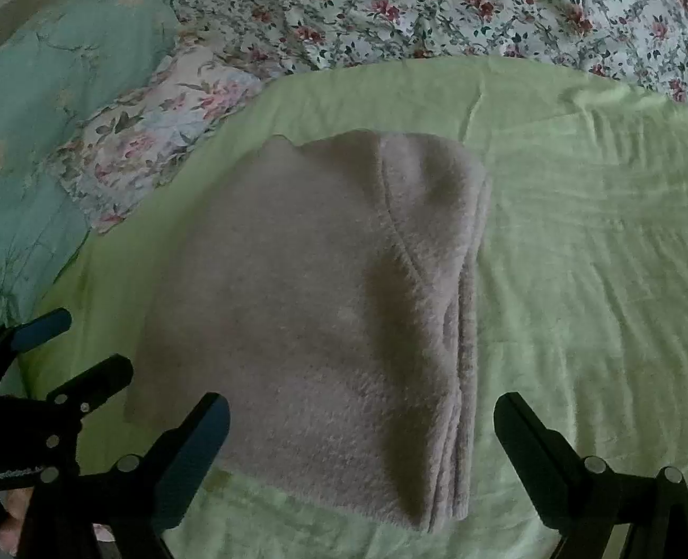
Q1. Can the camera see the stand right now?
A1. no

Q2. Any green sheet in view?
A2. yes

